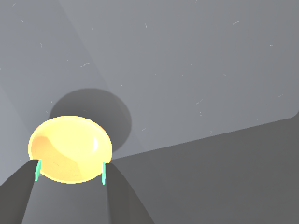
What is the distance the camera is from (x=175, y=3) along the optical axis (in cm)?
25.1

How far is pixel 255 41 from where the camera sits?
294 mm

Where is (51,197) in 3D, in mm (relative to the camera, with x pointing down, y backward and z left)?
(127, -349, 147)

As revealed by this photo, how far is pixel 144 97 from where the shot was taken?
29.8 cm

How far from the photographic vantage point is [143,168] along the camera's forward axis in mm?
355

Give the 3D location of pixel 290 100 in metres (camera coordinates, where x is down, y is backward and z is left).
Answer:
(-0.017, -0.345, -0.164)

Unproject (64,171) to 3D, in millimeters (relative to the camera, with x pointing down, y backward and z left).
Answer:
(79, -312, 112)

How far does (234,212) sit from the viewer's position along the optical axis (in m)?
0.436

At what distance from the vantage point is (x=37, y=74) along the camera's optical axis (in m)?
0.252

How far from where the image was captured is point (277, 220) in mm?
463

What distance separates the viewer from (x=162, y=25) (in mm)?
259

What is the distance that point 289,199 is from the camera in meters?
0.441
